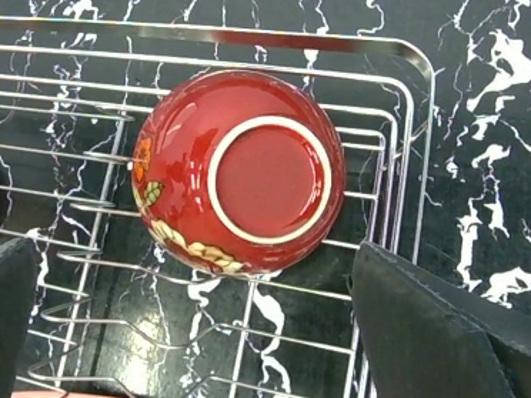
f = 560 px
Quick one: is the red bowl at column 237, row 169 under 5 centimeters wide? Reply YES or NO. Answer: NO
Say which is nearer to the lens: the dish rack at column 40, row 99 or the red bowl at column 237, row 169. Answer: The red bowl is in front.
